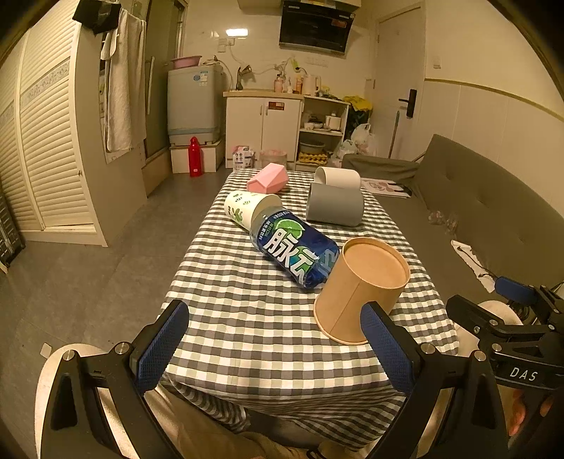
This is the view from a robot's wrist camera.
Input: i need the depth for the spot at (241, 112)
Answer in inches. No need to be exact. Write numbers in words.
Output: seventy inches
Input: Looking at this photo, is the spot at (187, 179) farther from the camera than the brown cup seen at (360, 290)? (yes/no)
Output: yes
Input: Which of these two is further from the camera: the spot at (114, 239), the spot at (264, 243)?
Output: the spot at (114, 239)
Input: Work out which of the spot at (267, 185) and the spot at (122, 367) is closer to the camera.
Output: the spot at (122, 367)
Input: Camera distance of the spot at (348, 280) (inches)? No need to be exact. Write numbers in words.
Output: seven inches
